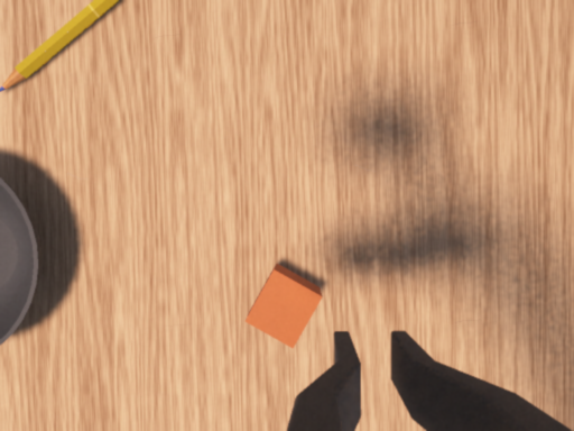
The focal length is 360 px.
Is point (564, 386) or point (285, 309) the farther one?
point (564, 386)

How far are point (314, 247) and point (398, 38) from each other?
0.547 feet

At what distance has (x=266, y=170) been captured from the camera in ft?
0.90

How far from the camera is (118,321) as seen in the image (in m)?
0.28

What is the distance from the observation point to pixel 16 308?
0.878 ft

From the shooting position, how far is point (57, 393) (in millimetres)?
286

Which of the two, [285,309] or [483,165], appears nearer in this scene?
[285,309]

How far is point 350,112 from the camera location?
0.890 feet

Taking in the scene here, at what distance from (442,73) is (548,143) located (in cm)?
9.3

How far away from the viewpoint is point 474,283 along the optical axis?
0.27m

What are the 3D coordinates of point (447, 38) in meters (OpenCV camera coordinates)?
(0.118, -0.130, 0.267)

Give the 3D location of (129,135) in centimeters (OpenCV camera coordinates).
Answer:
(-12.0, -6.1, 27.7)

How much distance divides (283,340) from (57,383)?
18.7 centimetres

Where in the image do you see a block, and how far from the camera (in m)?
[284, 305], 0.249 m

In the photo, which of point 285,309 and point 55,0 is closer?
point 285,309

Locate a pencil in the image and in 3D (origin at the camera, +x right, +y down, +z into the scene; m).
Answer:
(58,40), at (-0.168, -0.128, 0.267)

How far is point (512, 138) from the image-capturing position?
0.27 metres

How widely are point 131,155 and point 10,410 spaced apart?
0.734ft

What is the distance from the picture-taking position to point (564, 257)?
0.27m
